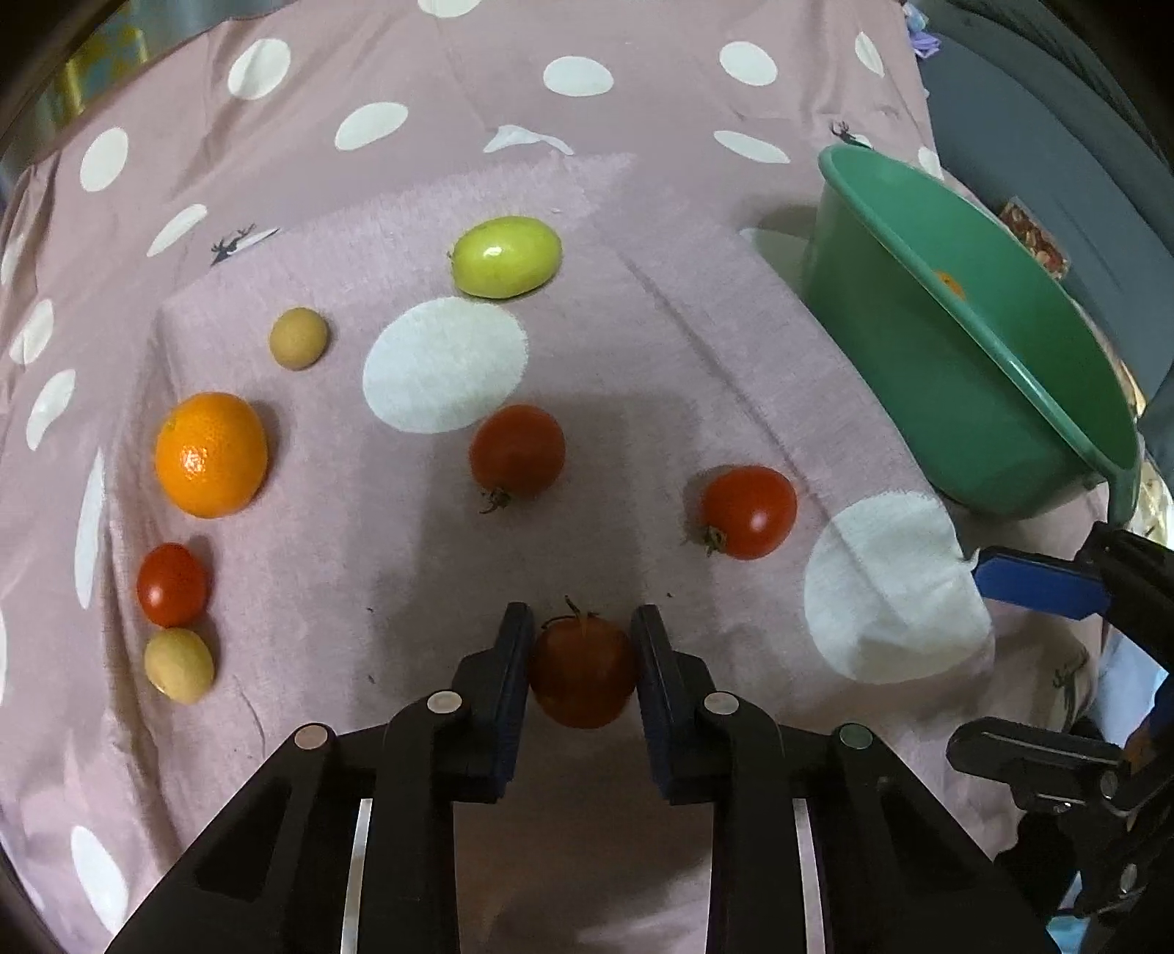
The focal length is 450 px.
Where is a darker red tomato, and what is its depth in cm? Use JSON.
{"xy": [517, 452], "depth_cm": 12.6}
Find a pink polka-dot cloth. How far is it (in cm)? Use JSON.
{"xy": [412, 243], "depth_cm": 17.7}
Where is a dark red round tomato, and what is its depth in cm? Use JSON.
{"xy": [582, 678], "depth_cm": 10.2}
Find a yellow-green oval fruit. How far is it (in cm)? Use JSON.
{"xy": [507, 257], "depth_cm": 15.8}
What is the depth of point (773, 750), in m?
0.063
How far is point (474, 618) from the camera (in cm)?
12.8
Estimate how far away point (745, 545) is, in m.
0.123
